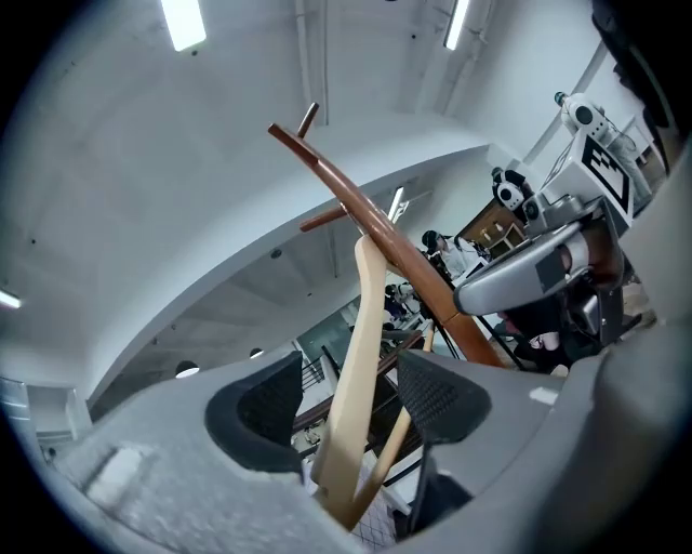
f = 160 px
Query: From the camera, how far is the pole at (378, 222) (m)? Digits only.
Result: 0.2
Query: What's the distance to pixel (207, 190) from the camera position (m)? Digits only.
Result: 1.3
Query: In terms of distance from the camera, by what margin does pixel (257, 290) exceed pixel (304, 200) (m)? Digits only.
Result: 2.5
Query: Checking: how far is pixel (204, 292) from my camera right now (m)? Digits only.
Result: 1.0
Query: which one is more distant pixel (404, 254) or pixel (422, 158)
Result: pixel (422, 158)
